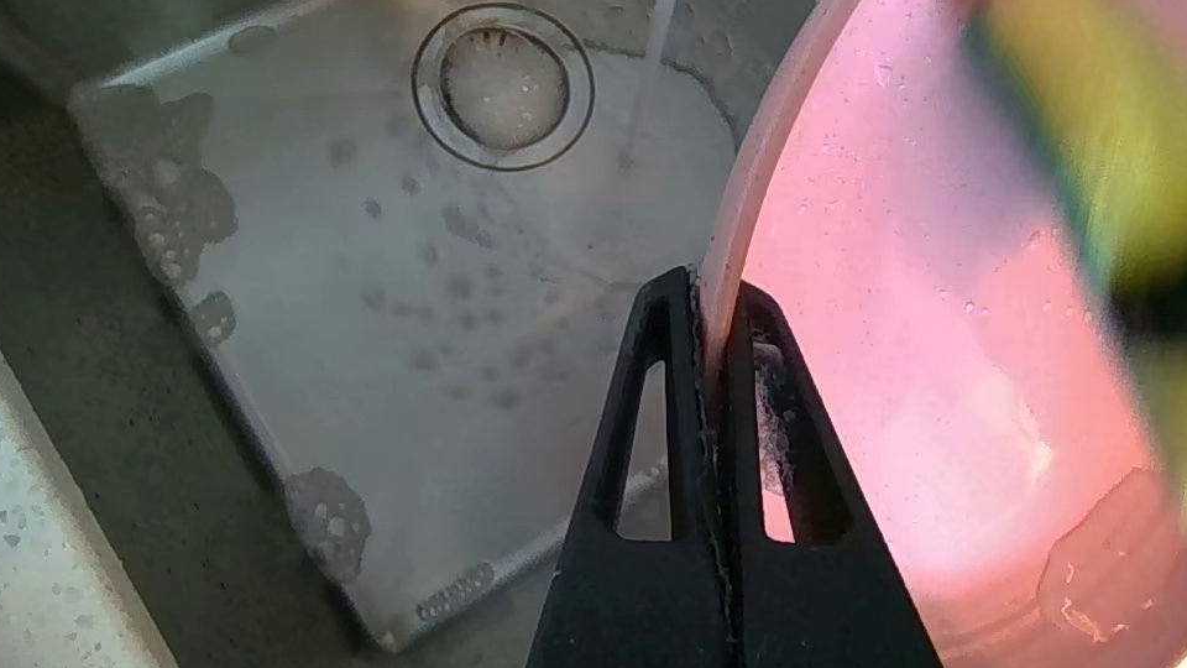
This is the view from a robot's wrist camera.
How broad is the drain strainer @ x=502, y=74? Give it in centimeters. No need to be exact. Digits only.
12
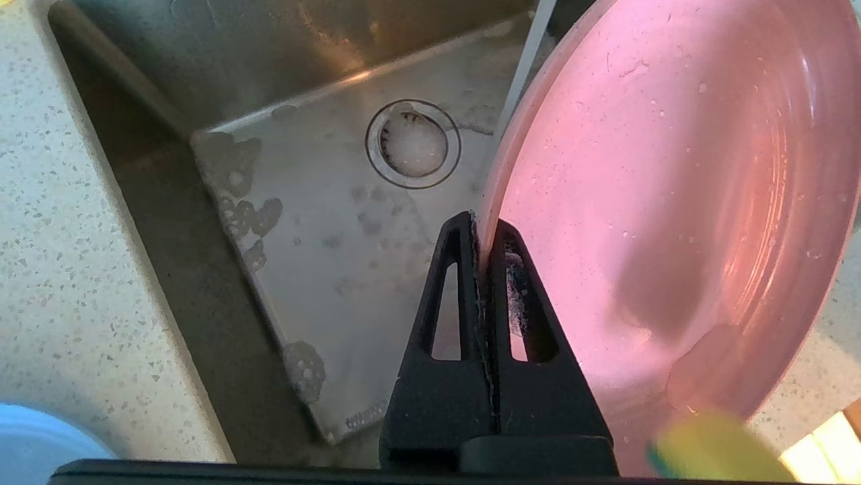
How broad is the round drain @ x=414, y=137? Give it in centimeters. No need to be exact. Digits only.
12
